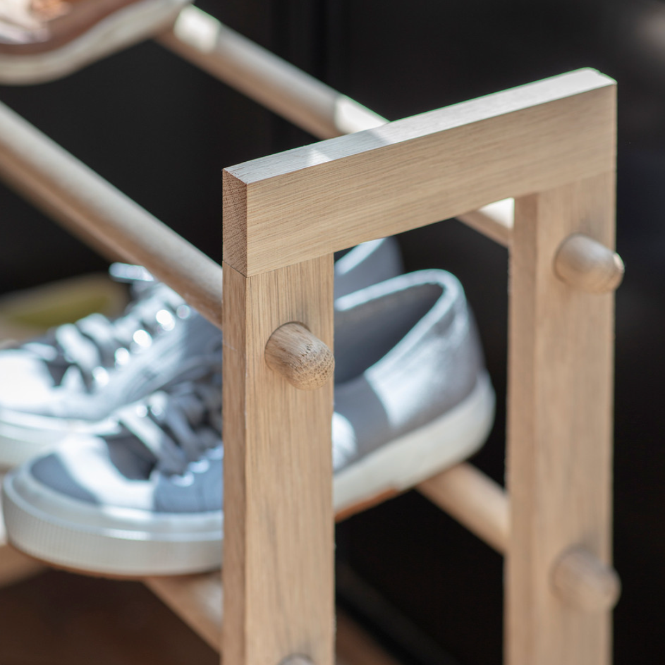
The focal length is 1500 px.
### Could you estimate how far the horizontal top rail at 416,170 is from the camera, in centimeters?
Maybe 65 cm.

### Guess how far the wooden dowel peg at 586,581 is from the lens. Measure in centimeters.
Roughly 75 cm from the viewpoint.

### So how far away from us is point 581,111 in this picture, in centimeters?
Estimated at 69 cm.

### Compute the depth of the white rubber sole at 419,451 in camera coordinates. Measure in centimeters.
The depth is 80 cm.

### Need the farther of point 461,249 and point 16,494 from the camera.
My answer is point 461,249.

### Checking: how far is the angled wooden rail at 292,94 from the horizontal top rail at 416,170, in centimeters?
roughly 20 cm

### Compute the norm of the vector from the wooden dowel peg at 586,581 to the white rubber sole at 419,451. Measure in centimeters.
Estimated: 11 cm.

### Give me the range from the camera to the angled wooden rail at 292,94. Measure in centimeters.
The angled wooden rail at 292,94 sits about 83 cm away.

